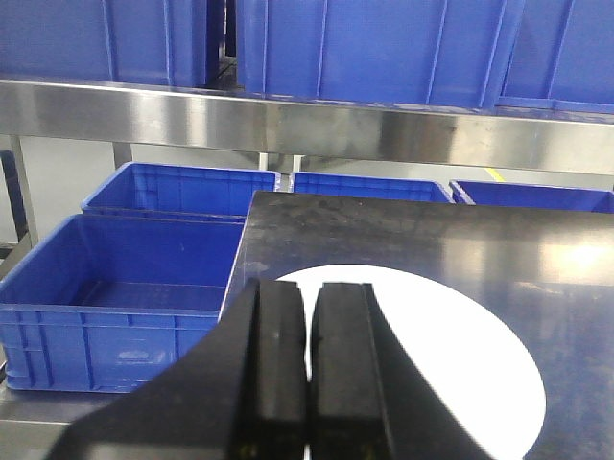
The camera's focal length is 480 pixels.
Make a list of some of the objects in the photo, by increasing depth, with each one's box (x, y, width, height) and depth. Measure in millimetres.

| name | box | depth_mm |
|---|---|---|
| white round plate | [280, 264, 266, 196] | 306 |
| metal shelf | [0, 80, 614, 94] | 535 |
| blue plastic crate | [0, 0, 224, 86] | 550 |
| blue plastic crate | [237, 0, 287, 107] | 559 |
| blue plastic crate | [499, 0, 115, 113] | 650 |
| blue plastic crate | [0, 215, 243, 177] | 1006 |
| blue plastic crate | [450, 181, 164, 32] | 1224 |
| blue plastic crate | [291, 172, 162, 31] | 1267 |
| blue plastic crate | [82, 163, 198, 58] | 1317 |

